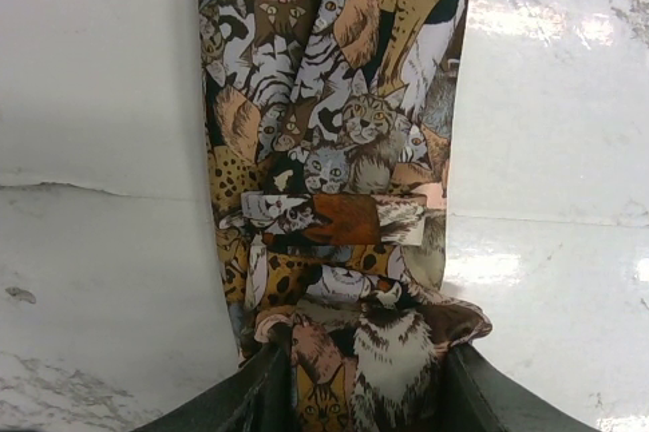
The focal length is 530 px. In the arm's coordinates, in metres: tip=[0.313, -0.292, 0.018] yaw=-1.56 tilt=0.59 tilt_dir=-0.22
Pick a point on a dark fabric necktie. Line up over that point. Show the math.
Dark fabric necktie: pixel (340, 205)
Where the gripper would land: (363, 323)
Gap right in the picture ~ -0.007 m
Gap up in the picture ~ 0.039 m
Picture right, in the arm's axes = (cos(yaw), sin(yaw)) = (cos(-1.56), sin(-1.56)) = (0.011, -1.000)
Picture up, in the arm's axes = (-sin(yaw), cos(yaw)) = (1.000, 0.011)
Move = gap right * picture right + gap up * picture up = -0.007 * (0.011, -1.000) + 0.039 * (1.000, 0.011) = (0.039, 0.007) m
Goal = tip + move = (0.313, -0.292) + (0.039, 0.007) = (0.352, -0.285) m
Distance to move = sqrt(0.039**2 + 0.007**2) = 0.040 m
Lined up before moving (within 0.02 m)? 0.040 >= 0.02, so no
